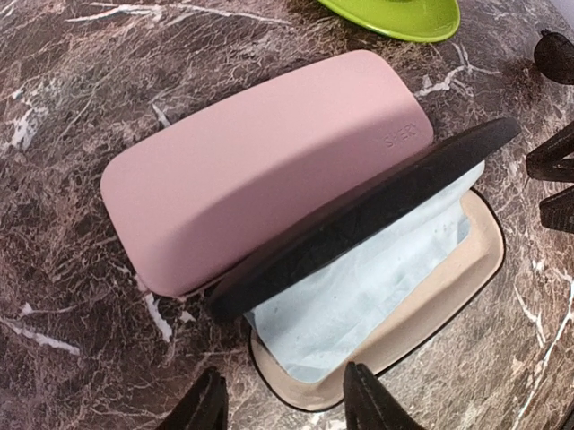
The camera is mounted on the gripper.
Distance from the jaw tips to the pink case at [216, 184] along the approach axis (centimetres)?
Around 5.7 cm
if the hand moves 7.7 cm straight ahead, does it still fall short of the lime-green dish at [407, 20]
Answer yes or no.
Yes
Q: in the tool frame, how should the end effector translate to align with the pink case at [216, 184] (centimetres)?
Left by 2.9 cm and up by 4.8 cm
left or right of the jaws: the lime-green dish at [407, 20]
Right
in gripper-cam coordinates, is the lime-green dish at [407, 20] an up move or a down move?
Up
